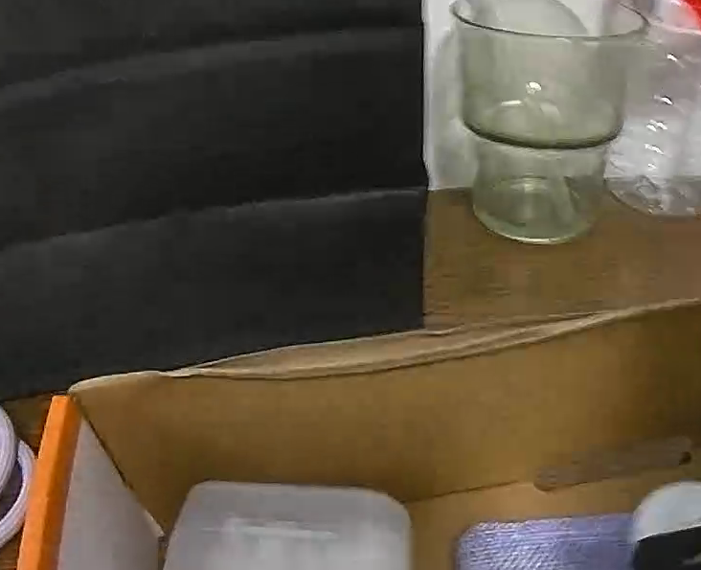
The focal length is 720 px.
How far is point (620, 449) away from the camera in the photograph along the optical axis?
215mm

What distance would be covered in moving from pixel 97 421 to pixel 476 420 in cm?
10.7

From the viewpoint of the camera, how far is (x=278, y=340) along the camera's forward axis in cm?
29.1

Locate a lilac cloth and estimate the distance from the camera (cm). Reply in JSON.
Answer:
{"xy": [539, 558], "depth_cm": 19.1}

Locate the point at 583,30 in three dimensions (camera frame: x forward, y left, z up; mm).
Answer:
(321, -105, 128)

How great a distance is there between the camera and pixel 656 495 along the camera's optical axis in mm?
194

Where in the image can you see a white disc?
(678, 513)

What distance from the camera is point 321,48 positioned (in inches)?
8.95

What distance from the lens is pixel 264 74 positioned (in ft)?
0.760

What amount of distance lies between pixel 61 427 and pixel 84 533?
0.027 m

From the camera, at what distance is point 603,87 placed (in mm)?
292

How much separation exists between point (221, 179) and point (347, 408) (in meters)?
0.104

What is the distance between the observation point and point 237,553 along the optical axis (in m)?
0.168

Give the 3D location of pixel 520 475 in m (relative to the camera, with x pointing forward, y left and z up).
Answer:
(0.216, -0.053, -0.060)

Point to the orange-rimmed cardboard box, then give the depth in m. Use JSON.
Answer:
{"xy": [357, 405], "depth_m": 0.193}

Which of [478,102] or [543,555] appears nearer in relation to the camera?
[543,555]

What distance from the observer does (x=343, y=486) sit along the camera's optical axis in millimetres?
208

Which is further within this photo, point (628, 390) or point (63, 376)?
point (63, 376)

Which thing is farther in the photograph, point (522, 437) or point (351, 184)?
point (351, 184)

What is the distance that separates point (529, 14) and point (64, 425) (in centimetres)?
27.1
